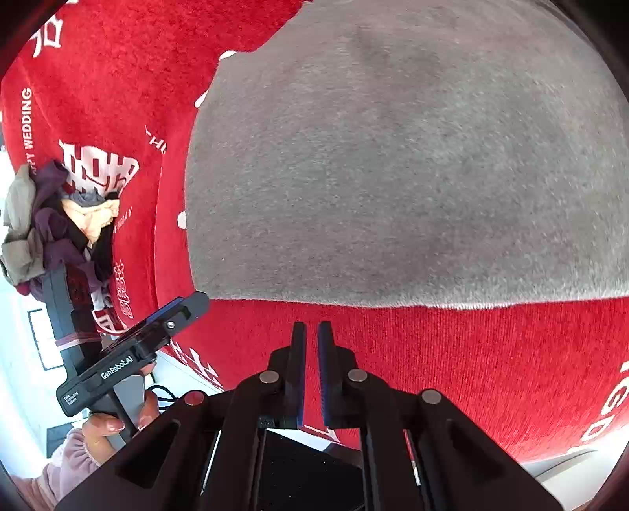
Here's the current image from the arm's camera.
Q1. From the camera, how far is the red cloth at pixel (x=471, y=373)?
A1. 11.5 centimeters from the camera.

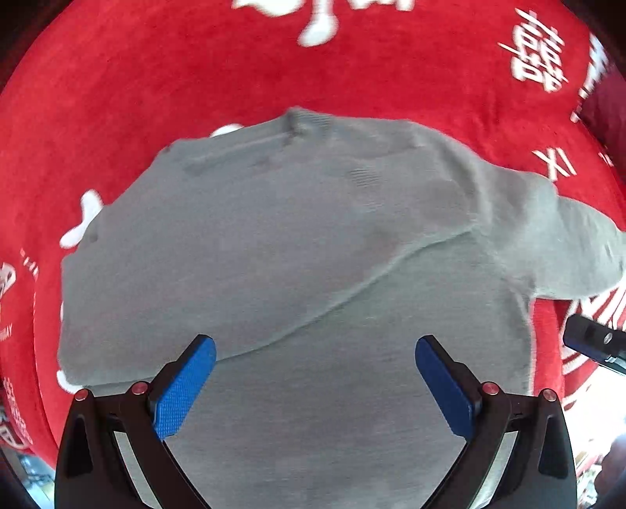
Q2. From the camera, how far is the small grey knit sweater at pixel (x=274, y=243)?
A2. 20.8 centimeters from the camera.

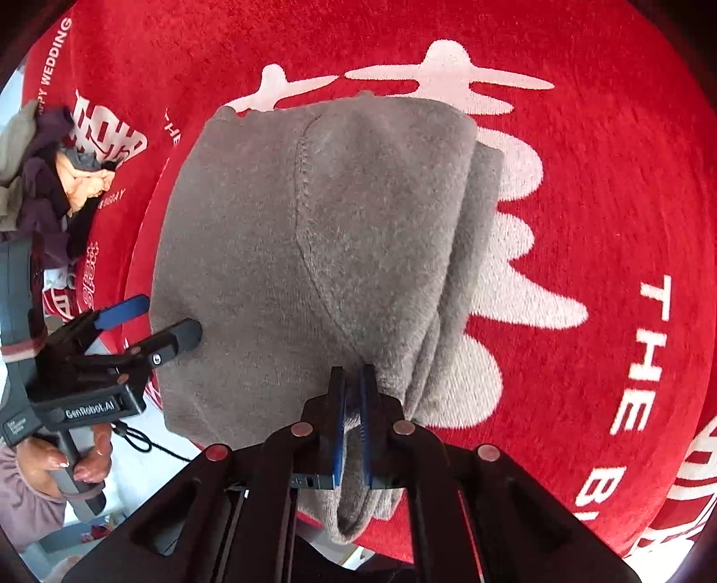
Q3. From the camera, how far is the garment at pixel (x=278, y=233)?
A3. 12.0 centimeters from the camera.

